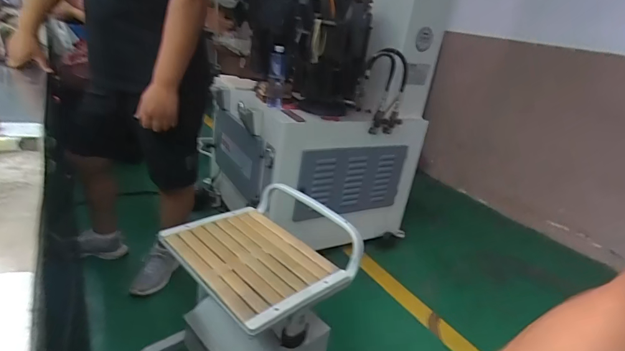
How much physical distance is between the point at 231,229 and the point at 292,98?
2.693 ft

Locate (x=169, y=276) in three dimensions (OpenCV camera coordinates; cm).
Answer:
(-55.2, 38.6, 141.8)

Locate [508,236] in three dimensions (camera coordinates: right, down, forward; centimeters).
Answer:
(107.1, 33.1, 201.2)

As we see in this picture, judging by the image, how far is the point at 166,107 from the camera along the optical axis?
39.18 inches

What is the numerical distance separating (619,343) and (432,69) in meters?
1.553

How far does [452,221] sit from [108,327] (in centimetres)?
169.4

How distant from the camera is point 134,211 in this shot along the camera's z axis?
2.073 m

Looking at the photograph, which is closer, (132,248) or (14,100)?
(14,100)

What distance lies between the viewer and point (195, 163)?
1.141m

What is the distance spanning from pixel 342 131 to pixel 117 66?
79.4 centimetres

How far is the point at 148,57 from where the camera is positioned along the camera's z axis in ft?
3.319

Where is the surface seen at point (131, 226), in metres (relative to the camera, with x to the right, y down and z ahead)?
(-1.034, 0.294, 2.108)

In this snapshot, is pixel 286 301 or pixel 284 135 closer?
pixel 286 301

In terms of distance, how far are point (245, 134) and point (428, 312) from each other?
3.484ft

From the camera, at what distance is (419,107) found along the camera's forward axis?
1.692 m

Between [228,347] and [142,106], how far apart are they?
2.246 ft

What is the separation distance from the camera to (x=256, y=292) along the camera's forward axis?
75.0cm

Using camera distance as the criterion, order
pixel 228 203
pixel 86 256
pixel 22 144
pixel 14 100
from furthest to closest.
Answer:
1. pixel 228 203
2. pixel 86 256
3. pixel 14 100
4. pixel 22 144

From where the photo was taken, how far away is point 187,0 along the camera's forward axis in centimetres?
103.6

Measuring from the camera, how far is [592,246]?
6.259ft

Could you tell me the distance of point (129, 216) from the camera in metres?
2.079

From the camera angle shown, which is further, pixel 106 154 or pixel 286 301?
pixel 106 154

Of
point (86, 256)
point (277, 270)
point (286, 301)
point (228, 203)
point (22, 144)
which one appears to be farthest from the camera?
point (228, 203)
